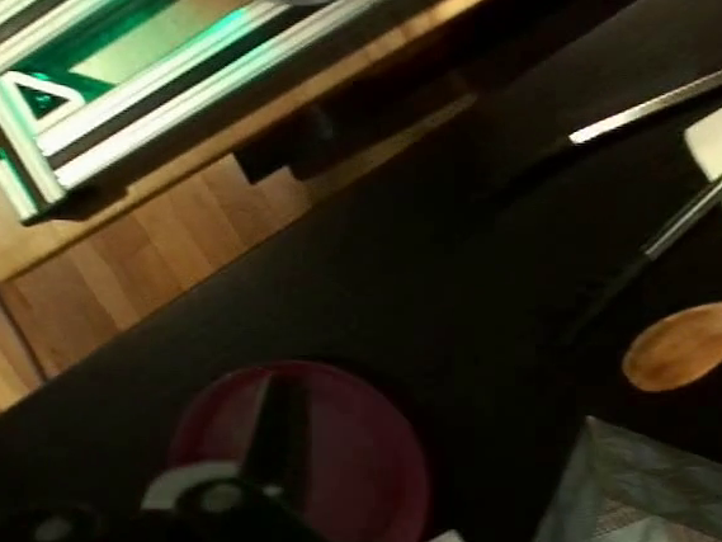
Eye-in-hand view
Give me the direct distance from pixel <496, 113> to pixel <65, 541>.
[1] 24.4 cm
[2] 11.3 cm
[3] 52.9 cm

[3] 52.9 cm

From this vantage point, how far off is pixel <65, 541>?
[1] 10.4 cm
[2] 20.4 cm

[1] 10.4 cm

Between the patterned tissue box located at <654, 472> and pixel <218, 392>, which is further from where the shot was taken?
[1] pixel <218, 392>
[2] the patterned tissue box located at <654, 472>

[1] pixel <218, 392>

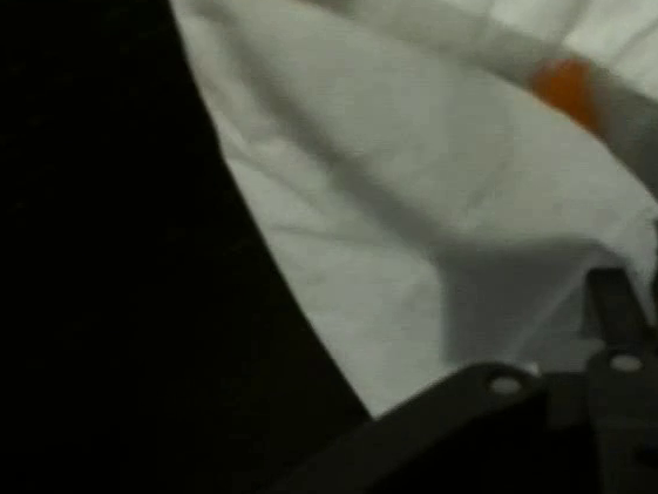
Give me the direct distance from the creased white paper sheet located at <516, 168> to pixel <302, 360>.
[1] 1.7 cm
[2] 4.9 cm
[3] 2.9 cm
[4] 8.5 cm

[4] 8.5 cm

From this vantage point, how far off is pixel <302, 360>?
[1] 14.8 cm
[2] 21.9 cm
[3] 6.8 cm
[4] 10.0 cm

[2] 21.9 cm

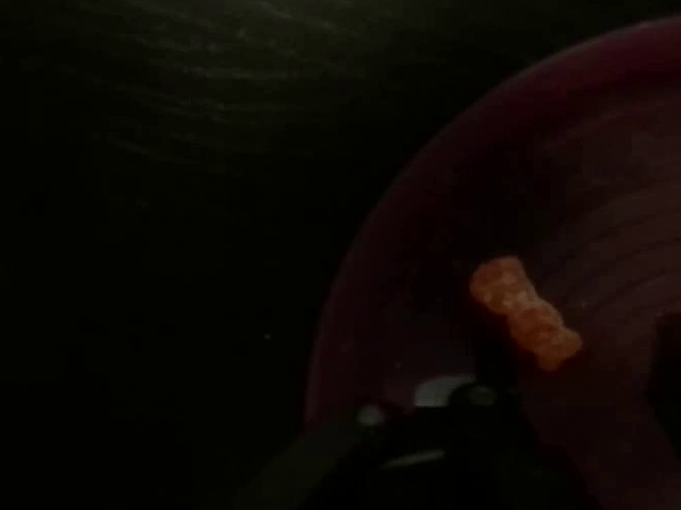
Give me the direct distance from pixel <331, 45> to pixel <554, 379>.
[1] 15.7 cm
[2] 25.8 cm
[3] 5.8 cm
[4] 9.6 cm

[4] 9.6 cm

From this vantage point, how far off is pixel <574, 255>?
[1] 28.5 cm
[2] 17.2 cm
[3] 10.3 cm
[4] 47.3 cm

[2] 17.2 cm

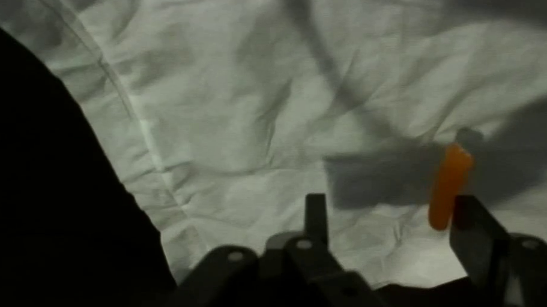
Give me the direct distance from the white napkin located at <220, 80> to pixel <359, 299>.
[1] 18.6 cm
[2] 9.2 cm
[3] 37.7 cm
[4] 76.2 cm

[2] 9.2 cm

From this vantage point, how far off is pixel <124, 28>?
[1] 22.0 cm
[2] 33.9 cm
[3] 14.3 cm
[4] 52.1 cm

[3] 14.3 cm

